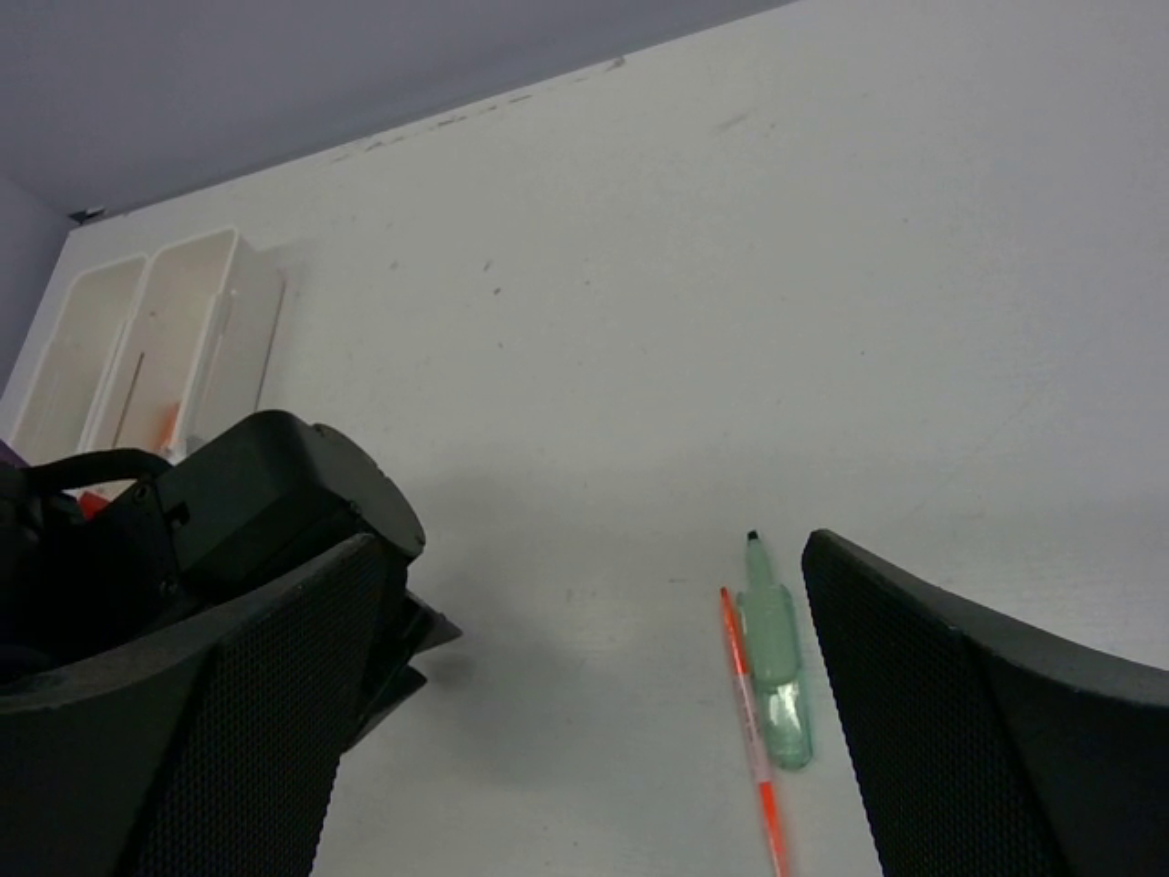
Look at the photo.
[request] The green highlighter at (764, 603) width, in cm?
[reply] I'd put it at 2.3 centimeters.
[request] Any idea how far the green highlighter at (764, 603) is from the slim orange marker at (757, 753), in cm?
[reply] Looks like 6.9 centimeters.
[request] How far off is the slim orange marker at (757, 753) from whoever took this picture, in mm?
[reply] Approximately 335 millimeters.
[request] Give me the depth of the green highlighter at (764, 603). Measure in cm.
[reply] The camera is 35.2 centimeters from the green highlighter at (764, 603).
